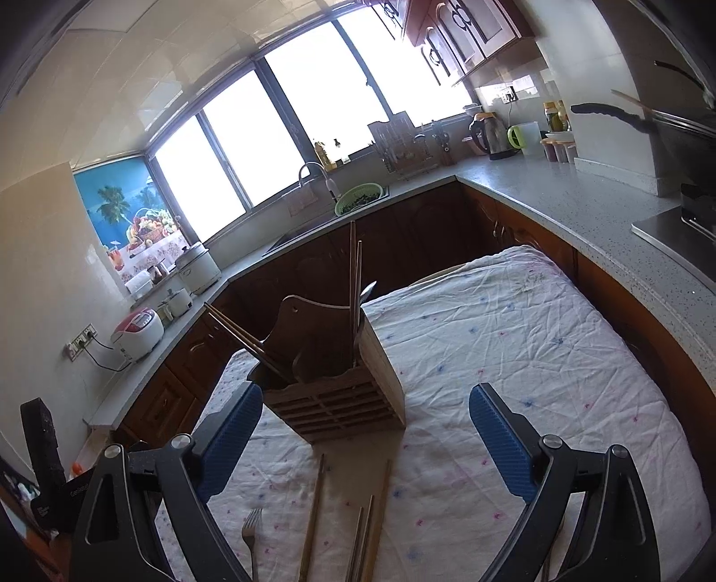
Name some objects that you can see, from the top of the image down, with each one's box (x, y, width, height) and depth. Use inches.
- electric kettle: [469, 112, 49, 48]; 42.0 in
- green mug: [507, 122, 34, 32]; 33.5 in
- green plastic basket: [335, 183, 49, 33]; 63.1 in
- white rice cooker: [175, 243, 46, 52]; 62.5 in
- wooden chopstick: [205, 303, 89, 80]; 12.8 in
- white rice cooker: [111, 308, 53, 53]; 39.6 in
- wooden utensil holder: [264, 316, 142, 128]; 11.2 in

